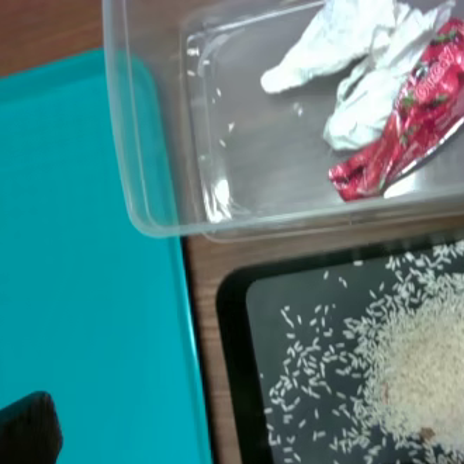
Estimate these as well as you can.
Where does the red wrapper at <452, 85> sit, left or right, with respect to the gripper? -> Right
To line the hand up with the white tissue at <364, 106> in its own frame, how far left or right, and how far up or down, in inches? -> Right by 2.3 in; up by 1.3 in
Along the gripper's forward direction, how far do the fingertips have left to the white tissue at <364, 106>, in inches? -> ~9.7 in
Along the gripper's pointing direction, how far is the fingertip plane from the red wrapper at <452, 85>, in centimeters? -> ~22.9 cm
